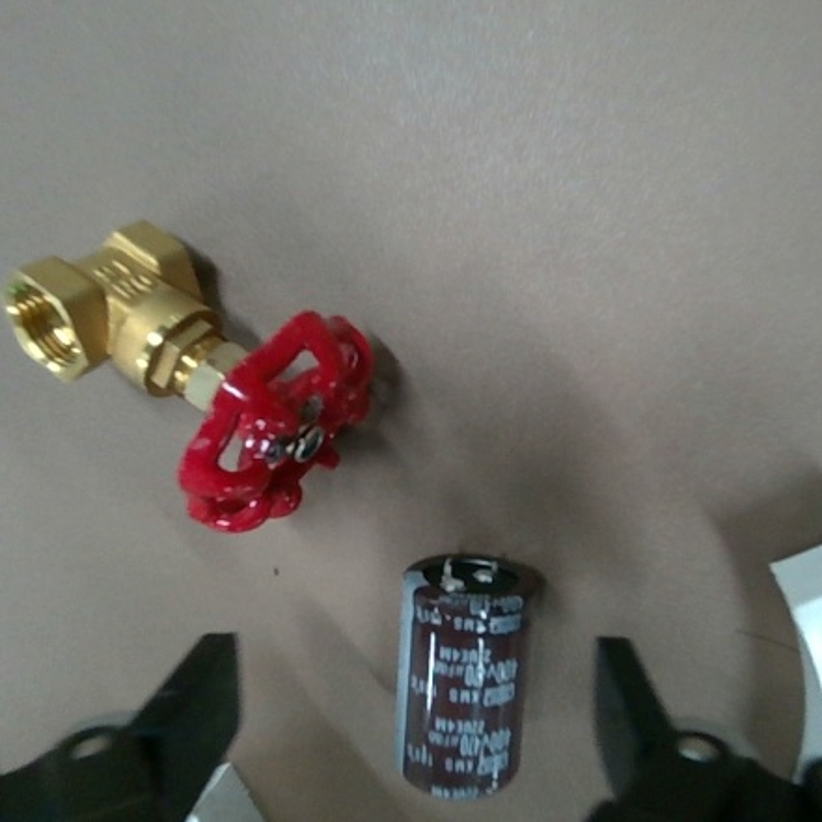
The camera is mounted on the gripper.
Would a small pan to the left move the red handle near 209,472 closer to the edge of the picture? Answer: no
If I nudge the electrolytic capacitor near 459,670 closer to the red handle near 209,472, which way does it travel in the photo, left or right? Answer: left
